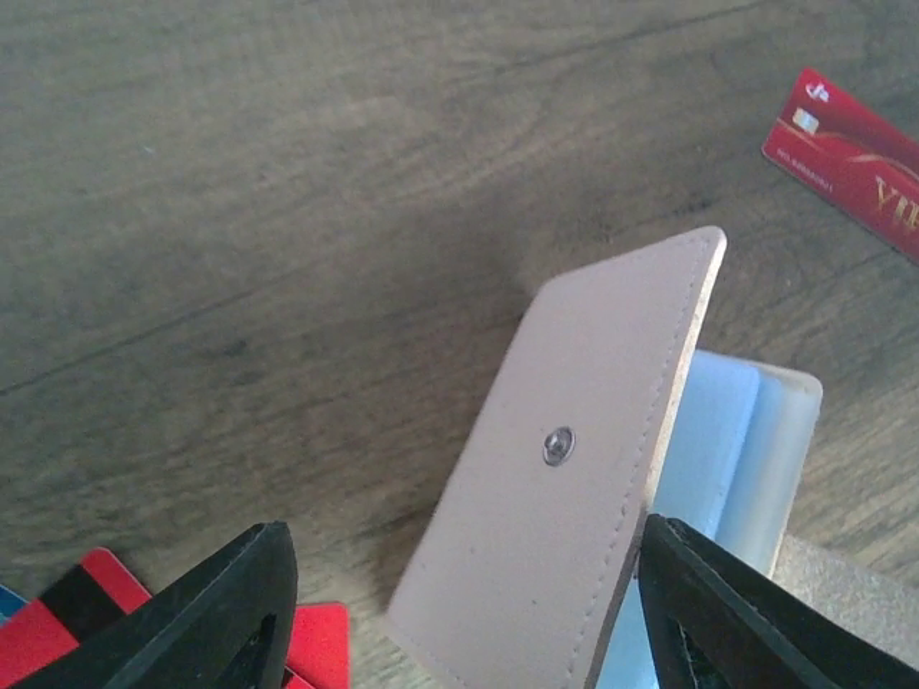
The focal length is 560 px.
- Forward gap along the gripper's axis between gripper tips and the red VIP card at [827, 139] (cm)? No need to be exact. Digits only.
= 17
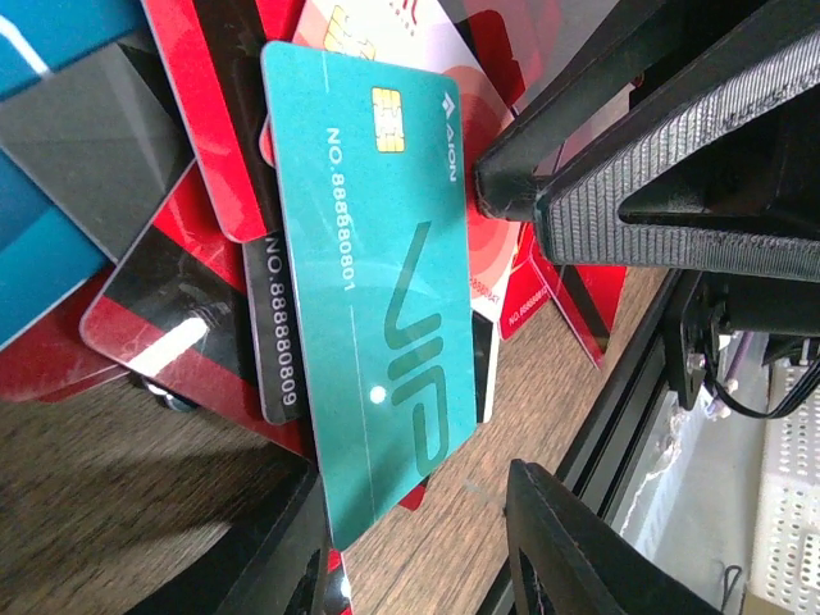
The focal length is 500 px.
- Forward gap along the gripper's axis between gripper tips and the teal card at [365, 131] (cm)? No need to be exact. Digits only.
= 2
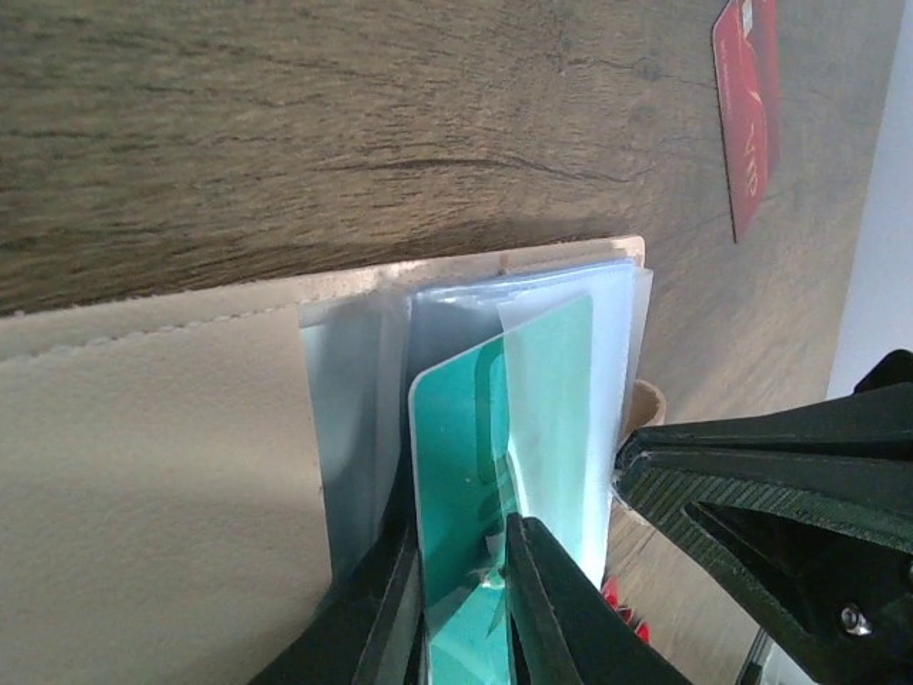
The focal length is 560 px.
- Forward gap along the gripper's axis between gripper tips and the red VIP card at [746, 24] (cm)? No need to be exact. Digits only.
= 13
